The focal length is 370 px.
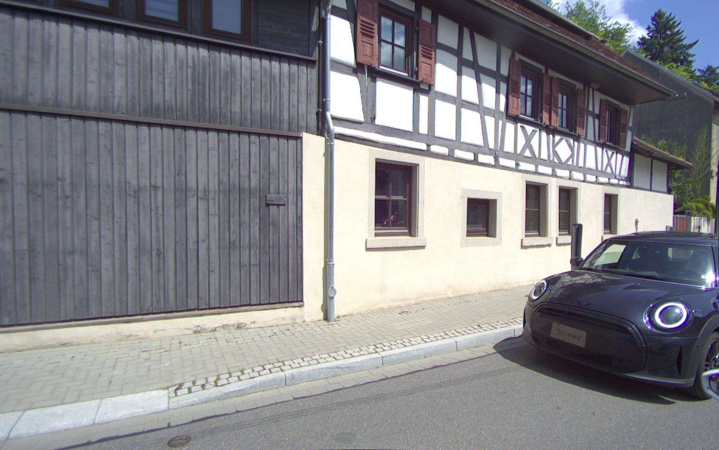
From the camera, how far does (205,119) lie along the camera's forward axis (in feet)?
15.5

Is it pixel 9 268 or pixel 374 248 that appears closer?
pixel 9 268

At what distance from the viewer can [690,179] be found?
59.6 feet

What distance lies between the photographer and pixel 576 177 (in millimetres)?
10218

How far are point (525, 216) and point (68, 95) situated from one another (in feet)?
29.6

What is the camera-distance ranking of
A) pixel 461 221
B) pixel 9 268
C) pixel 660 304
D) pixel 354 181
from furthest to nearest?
pixel 461 221, pixel 354 181, pixel 9 268, pixel 660 304

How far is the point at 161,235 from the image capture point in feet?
14.4

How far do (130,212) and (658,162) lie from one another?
17.3 metres

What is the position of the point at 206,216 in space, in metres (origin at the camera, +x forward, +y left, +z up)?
(4.63, 1.96, 0.14)

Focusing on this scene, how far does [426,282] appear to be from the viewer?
6554mm

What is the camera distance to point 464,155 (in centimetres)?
729

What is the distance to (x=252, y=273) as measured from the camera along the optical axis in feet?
16.1

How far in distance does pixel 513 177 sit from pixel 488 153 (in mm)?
759

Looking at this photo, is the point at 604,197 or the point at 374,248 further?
the point at 604,197

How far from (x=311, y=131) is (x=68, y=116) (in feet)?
9.18

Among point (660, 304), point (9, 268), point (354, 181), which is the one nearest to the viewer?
point (660, 304)

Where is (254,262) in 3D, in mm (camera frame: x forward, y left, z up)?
(4915, 1433, -442)

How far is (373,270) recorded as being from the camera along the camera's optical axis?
5862 mm

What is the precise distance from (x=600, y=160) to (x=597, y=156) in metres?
0.24

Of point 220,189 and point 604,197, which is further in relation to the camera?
point 604,197

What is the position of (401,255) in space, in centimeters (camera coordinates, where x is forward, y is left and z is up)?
(618, -65, -45)

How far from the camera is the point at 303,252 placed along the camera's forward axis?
5.16m

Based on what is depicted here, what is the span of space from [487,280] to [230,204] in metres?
5.20
